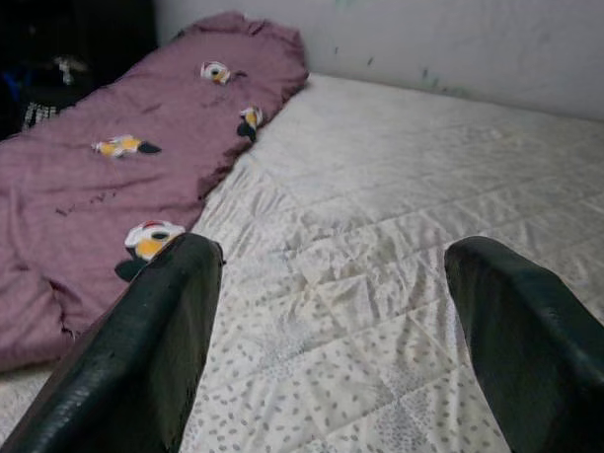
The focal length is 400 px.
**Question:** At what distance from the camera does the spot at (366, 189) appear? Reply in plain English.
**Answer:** 814 millimeters.

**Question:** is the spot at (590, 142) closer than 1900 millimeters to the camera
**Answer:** yes

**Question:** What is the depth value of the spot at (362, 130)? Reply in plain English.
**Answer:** The depth is 1046 millimeters.

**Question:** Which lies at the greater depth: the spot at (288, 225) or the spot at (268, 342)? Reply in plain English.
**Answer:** The spot at (288, 225) lies farther out.

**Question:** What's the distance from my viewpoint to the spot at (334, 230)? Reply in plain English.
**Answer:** The spot at (334, 230) sits about 702 millimeters away.

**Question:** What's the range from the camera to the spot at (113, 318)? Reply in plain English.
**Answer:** Roughly 63 millimeters from the viewpoint.

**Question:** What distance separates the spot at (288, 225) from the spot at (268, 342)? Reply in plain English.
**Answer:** Roughly 246 millimeters in a straight line.

